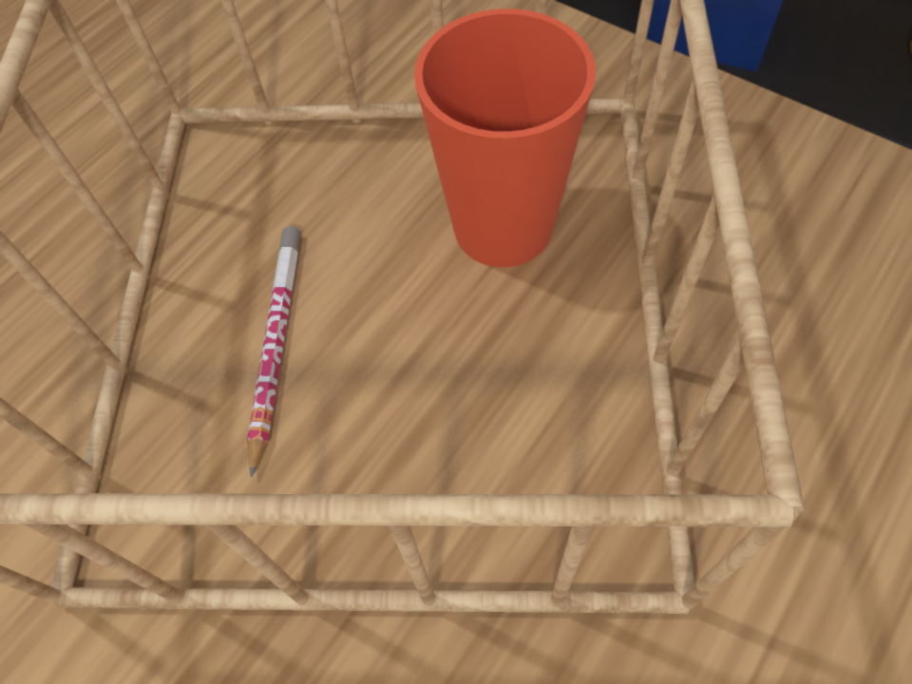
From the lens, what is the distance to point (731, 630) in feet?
0.931

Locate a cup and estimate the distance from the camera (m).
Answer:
(504, 94), 0.336 m

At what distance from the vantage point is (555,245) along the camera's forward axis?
368 mm

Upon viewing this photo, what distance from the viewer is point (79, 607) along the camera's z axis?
0.293m

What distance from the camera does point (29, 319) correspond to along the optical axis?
0.362 meters

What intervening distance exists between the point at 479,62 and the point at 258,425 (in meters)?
0.173

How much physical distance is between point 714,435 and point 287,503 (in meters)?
0.196

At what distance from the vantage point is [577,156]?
39.3cm

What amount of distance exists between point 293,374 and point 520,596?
5.28 inches

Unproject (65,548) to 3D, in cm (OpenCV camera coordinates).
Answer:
(-14.9, 7.9, 30.1)

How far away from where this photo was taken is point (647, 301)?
1.120ft

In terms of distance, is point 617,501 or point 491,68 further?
point 491,68

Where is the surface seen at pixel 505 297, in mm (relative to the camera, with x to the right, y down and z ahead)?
(22, -20, 355)

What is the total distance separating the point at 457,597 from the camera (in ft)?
0.936

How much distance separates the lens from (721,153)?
0.232 m

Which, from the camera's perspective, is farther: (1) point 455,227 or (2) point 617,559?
(1) point 455,227

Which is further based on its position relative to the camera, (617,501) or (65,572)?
(65,572)

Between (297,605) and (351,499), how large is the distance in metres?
0.120
